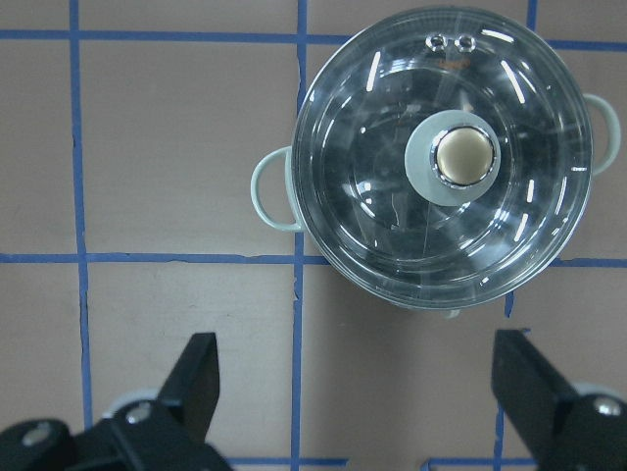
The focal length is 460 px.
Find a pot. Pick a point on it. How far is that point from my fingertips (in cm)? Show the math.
Where the fingertips would meet: pixel (354, 345), depth ≈ 15.9 cm
Pot: pixel (441, 169), depth ≈ 30.3 cm
Ahead = object depth − fingertip depth = 30.3 − 15.9 = 14.4 cm
Right of the fingertips ≈ 6.8 cm
Down from the fingertips ≈ -8.1 cm
Total distance = √(ahead² + right² + down²) = √(14.4² + 6.8² + (-8.1)²) = 17.9 cm
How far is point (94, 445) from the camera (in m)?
0.10
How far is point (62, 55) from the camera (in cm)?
47.7
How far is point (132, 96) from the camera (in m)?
0.48
